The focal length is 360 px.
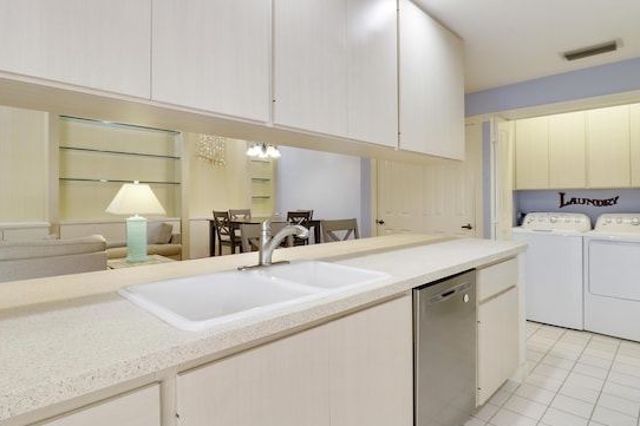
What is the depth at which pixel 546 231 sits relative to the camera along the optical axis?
3463 mm

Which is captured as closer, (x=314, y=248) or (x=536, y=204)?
(x=314, y=248)

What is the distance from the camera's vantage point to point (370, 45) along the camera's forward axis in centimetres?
187

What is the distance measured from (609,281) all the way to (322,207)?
3619mm

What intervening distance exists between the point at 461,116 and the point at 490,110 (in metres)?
1.23

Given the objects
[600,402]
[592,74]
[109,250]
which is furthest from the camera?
[109,250]

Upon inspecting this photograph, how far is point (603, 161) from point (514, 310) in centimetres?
226

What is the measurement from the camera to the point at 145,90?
43.4 inches

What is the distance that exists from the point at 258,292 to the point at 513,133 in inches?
141

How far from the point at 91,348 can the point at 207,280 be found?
2.09 ft

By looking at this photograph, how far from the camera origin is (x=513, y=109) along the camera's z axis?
344 cm

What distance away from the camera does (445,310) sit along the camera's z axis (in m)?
1.61

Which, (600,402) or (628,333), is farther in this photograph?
(628,333)

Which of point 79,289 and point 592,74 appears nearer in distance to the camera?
point 79,289

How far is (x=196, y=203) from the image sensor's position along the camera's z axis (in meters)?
6.06

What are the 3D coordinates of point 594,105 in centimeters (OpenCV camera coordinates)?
(234, -92, 302)

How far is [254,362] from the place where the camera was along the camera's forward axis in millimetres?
910

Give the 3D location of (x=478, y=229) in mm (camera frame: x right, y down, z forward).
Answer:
(1606, 167, 3601)

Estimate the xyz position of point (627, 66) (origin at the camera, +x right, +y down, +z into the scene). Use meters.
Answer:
(2.47, -1.17, 2.84)

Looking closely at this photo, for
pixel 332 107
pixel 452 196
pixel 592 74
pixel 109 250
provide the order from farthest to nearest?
pixel 109 250 → pixel 452 196 → pixel 592 74 → pixel 332 107

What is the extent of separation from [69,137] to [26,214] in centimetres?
108

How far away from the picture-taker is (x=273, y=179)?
6833mm

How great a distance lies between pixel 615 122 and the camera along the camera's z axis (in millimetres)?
3414
